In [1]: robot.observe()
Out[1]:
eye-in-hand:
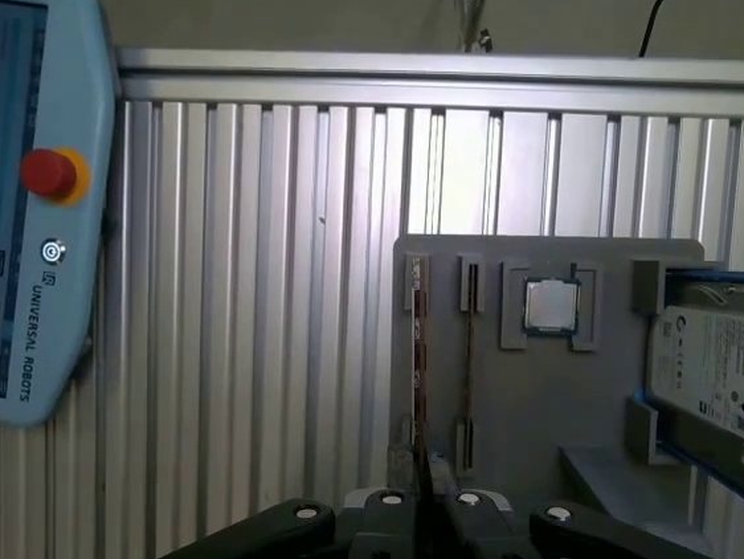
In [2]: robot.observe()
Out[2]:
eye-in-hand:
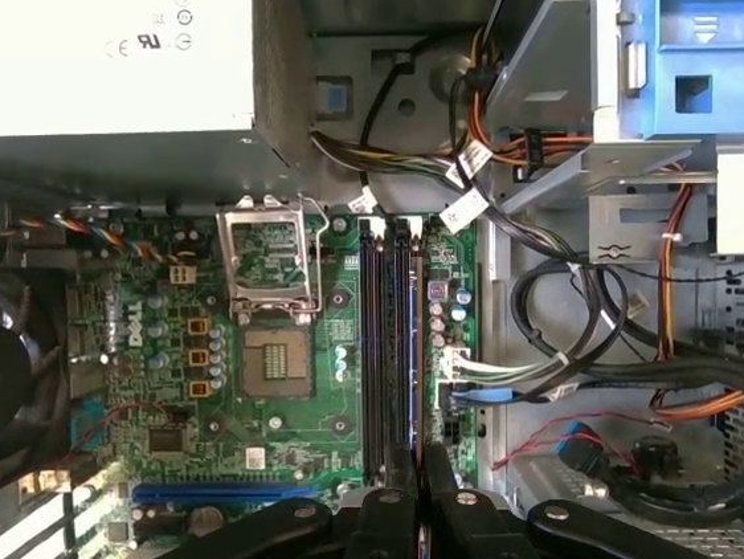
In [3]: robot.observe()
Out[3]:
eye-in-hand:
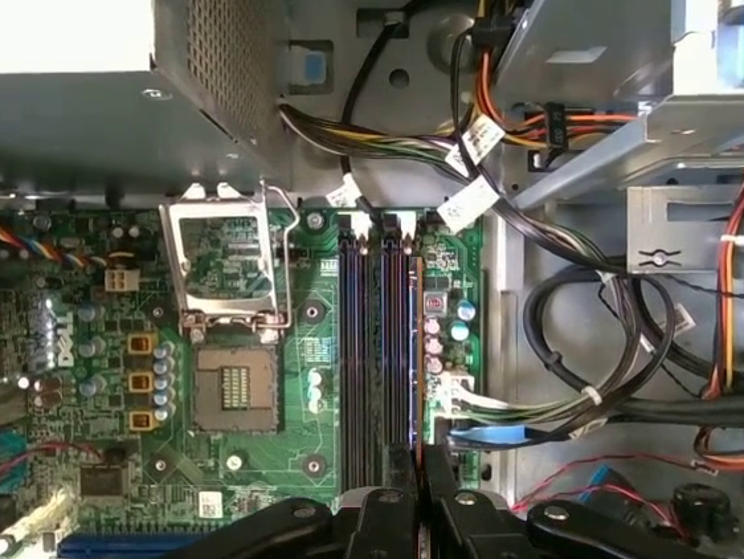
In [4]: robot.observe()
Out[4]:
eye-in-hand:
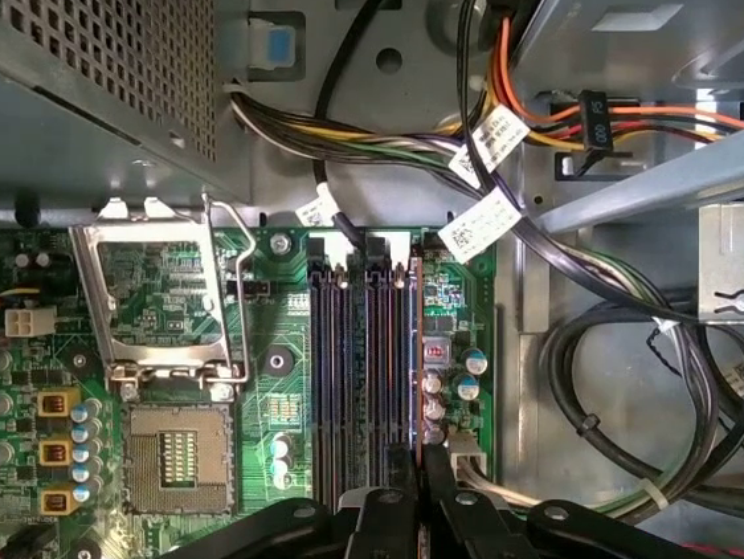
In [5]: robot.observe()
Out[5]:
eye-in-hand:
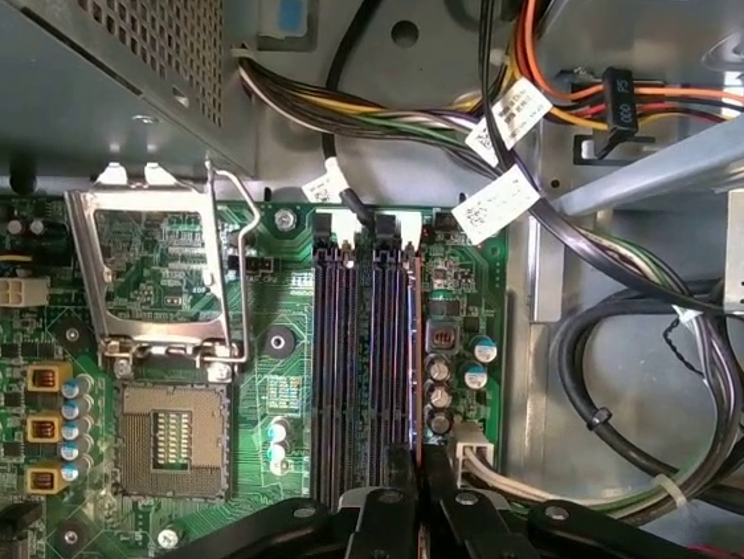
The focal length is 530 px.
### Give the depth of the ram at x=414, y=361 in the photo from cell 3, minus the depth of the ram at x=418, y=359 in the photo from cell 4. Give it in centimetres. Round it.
6 centimeters

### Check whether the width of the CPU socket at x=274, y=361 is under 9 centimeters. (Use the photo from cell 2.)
Yes

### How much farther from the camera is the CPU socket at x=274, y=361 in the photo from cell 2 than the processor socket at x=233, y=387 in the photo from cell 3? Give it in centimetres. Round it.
6 centimeters

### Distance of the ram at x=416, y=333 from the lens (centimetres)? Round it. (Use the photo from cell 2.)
30 centimeters

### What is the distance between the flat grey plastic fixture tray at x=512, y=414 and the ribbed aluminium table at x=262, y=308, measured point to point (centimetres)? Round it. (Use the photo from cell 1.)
19 centimeters

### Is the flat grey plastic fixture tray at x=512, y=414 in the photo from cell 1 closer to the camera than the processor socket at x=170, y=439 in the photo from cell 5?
No

